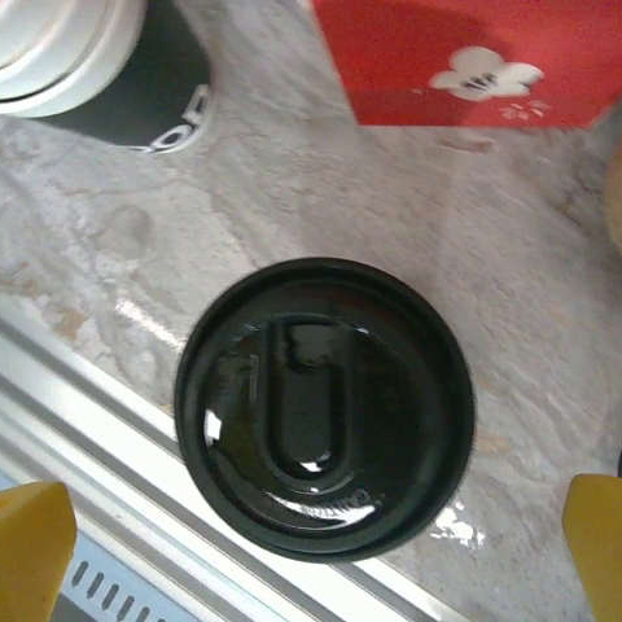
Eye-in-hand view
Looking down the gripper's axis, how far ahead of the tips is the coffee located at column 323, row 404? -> 0.041 metres
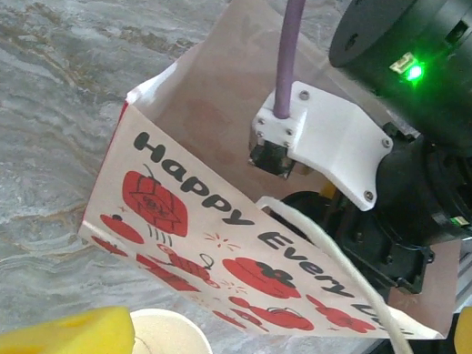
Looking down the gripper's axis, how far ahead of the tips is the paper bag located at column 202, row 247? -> 0.127 metres
